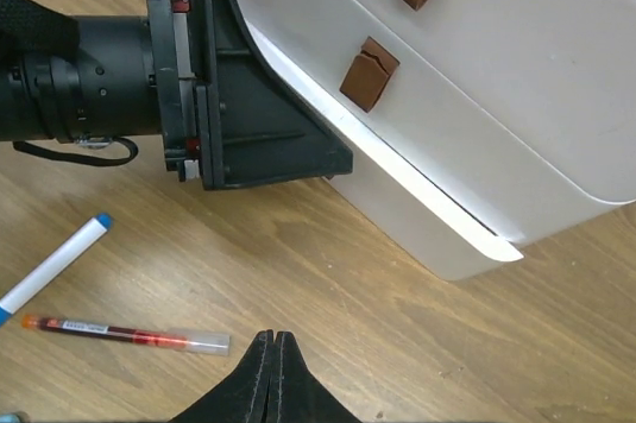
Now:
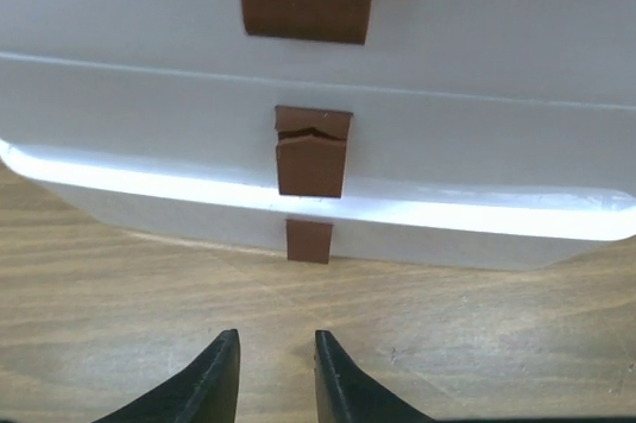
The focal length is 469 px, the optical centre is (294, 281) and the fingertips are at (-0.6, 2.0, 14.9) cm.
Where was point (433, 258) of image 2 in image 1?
[397, 231]
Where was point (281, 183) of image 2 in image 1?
[345, 80]
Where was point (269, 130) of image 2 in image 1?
[358, 48]
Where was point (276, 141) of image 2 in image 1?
[358, 53]
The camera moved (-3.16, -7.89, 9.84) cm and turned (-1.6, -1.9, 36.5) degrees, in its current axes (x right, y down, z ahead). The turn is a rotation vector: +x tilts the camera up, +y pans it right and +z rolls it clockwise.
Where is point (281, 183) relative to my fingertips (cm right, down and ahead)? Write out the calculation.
In image 1: (345, 80)
Lens distortion: small
With the camera's turn undone = (345, 80) rotated by (1.6, 1.9, -36.5) degrees = (225, 70)
Disparity in y = 70 - 183 = -113 px
Pixels from centre = 70 - 281 = -211 px
Depth = (focal length * move down - pixels from centre * move ahead) / disparity = (469 * (-7.89) - (-211) * 9.84) / (-113) = (-3700.41 - (-2076.24)) / (-113) = -1624.17 / (-113) = 14.4 cm
Right of the camera = (x - centre x) * depth / focal length = (281 - 294) * 14.4 / 469 = -0.4 cm
Down from the camera = (y - centre y) * depth / focal length = (183 - 281) * 14.4 / 469 = -3.0 cm
Offset = (right, down, depth) - fingertips = (-0.4, -3.0, 14.4) - (-0.6, 2.0, 14.9) = (0.2, -5.0, -0.5) cm
Between the fingers? no
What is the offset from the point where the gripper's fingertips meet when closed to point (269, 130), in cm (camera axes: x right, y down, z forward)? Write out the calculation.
In image 1: (358, 48)
Lens distortion: small
With the camera's turn undone = (358, 48) rotated by (1.6, 1.9, -36.5) degrees = (216, 35)
Disparity in y = 35 - 130 = -95 px
Pixels from centre = 35 - 281 = -246 px
Depth = (focal length * move down - pixels from centre * move ahead) / disparity = (469 * (-7.89) - (-246) * 9.84) / (-95) = (-3700.41 - (-2420.64)) / (-95) = -1279.77 / (-95) = 13.5 cm
Right of the camera = (x - centre x) * depth / focal length = (269 - 294) * 13.5 / 469 = -0.7 cm
Down from the camera = (y - centre y) * depth / focal length = (130 - 281) * 13.5 / 469 = -4.3 cm
Offset = (right, down, depth) - fingertips = (-0.7, -4.3, 13.5) - (-0.6, 2.0, 14.9) = (-0.1, -6.3, -1.4) cm
Between the fingers? no
